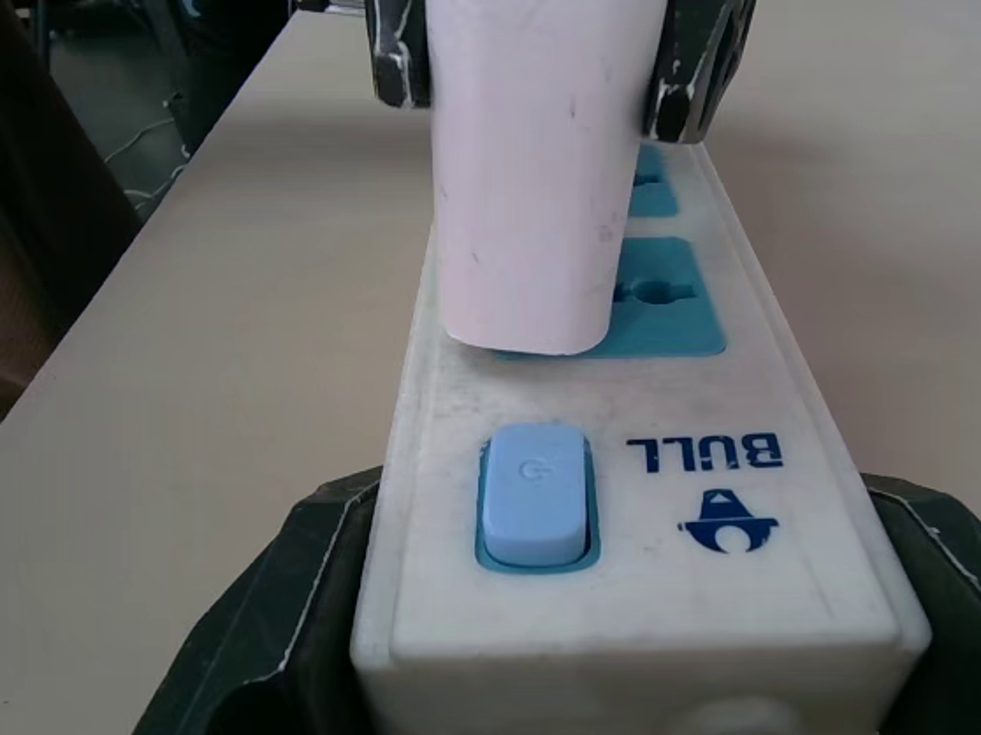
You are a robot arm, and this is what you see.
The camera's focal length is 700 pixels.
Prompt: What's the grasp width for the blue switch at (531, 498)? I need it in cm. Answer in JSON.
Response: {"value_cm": 1.2}

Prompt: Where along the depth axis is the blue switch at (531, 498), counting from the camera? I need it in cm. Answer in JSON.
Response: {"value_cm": 7.4}

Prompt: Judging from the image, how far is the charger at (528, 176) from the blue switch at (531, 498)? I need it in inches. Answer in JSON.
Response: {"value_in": 1.5}

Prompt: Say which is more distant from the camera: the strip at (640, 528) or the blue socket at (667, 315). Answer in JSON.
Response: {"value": "blue socket"}

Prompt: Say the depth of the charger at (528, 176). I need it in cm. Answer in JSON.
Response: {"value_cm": 8.1}

